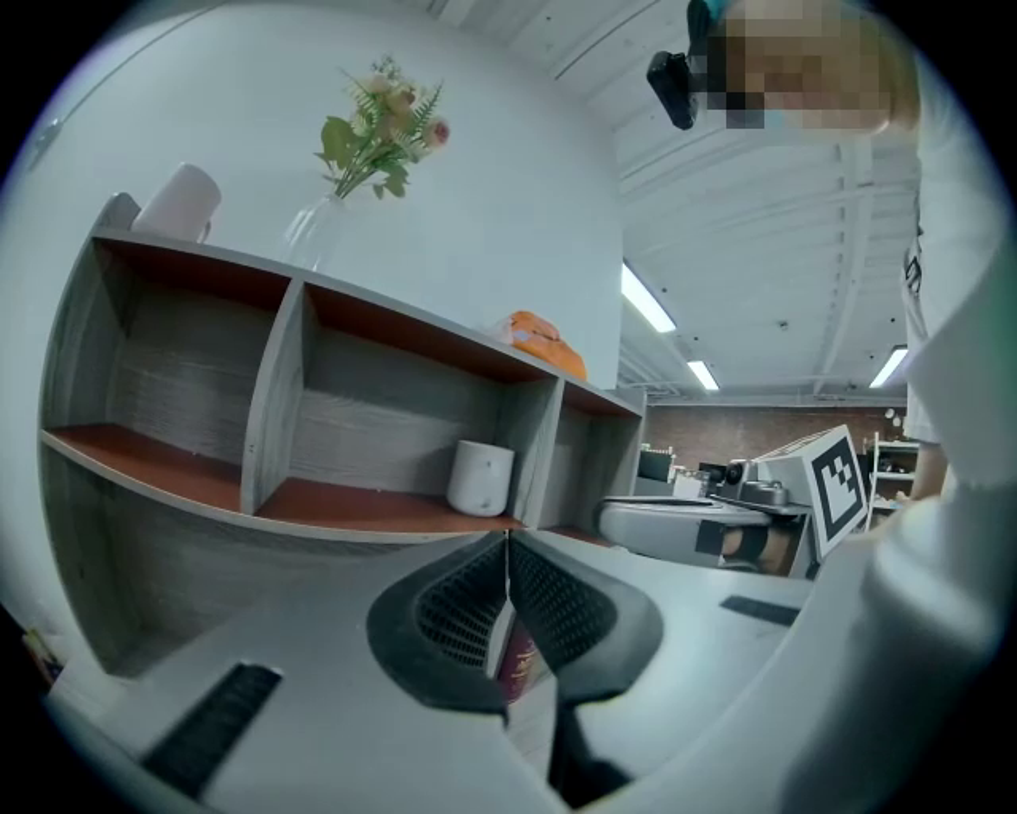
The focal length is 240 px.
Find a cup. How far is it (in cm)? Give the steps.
Position in the image: (482, 476)
Endpoints: (451, 473), (508, 486)
Span in pixels = √((508 − 451)² + (486 − 473)²) = 58 px
Actual span ≈ 7.9 cm
Depth = focal length × actual span / span in pixels = 240 × 7.9 / 58 = 32.7 cm
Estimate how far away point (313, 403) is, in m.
0.265
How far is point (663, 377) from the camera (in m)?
3.842
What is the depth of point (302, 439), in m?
0.256
